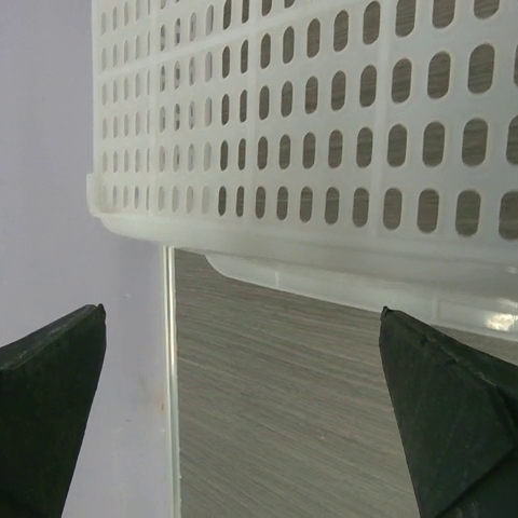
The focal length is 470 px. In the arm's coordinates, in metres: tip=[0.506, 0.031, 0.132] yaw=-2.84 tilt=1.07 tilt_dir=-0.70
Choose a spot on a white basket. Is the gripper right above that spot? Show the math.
White basket: pixel (352, 96)
Going straight down, the gripper lands at: (263, 314)
Error right in the image ≈ 0.036 m
Error up in the image ≈ 0.064 m
Image right, in the arm's axes = (cos(yaw), sin(yaw)) = (cos(-2.84), sin(-2.84)) = (-0.955, -0.297)
Image up, in the arm's axes = (-sin(yaw), cos(yaw)) = (0.297, -0.955)
Move = error right · image right + error up · image up = 0.036 · (-0.955, -0.297) + 0.064 · (0.297, -0.955) = (-0.015, -0.072) m
Goal = tip + move = (0.506, 0.031) + (-0.015, -0.072) = (0.491, -0.041) m
Distance to move = √((-0.015)² + (-0.072)²) = 0.074 m
Lined up (within 0.02 m)? 0.074 ≥ 0.02, so no
